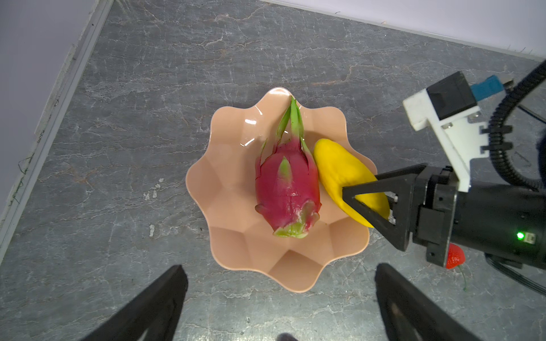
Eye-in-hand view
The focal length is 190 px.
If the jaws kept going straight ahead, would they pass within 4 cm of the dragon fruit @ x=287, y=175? Yes
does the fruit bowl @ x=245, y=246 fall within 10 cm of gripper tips No
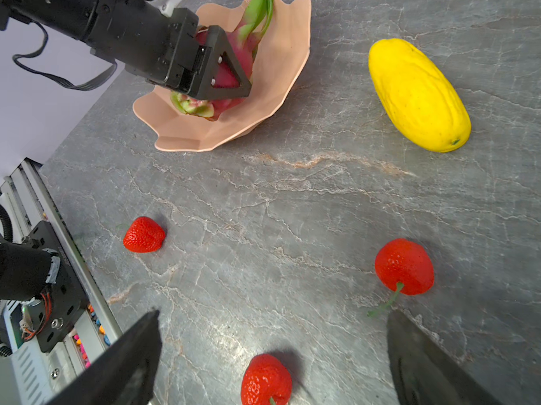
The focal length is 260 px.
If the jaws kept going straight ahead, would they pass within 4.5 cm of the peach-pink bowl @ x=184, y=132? No
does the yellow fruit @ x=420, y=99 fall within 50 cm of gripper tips Yes
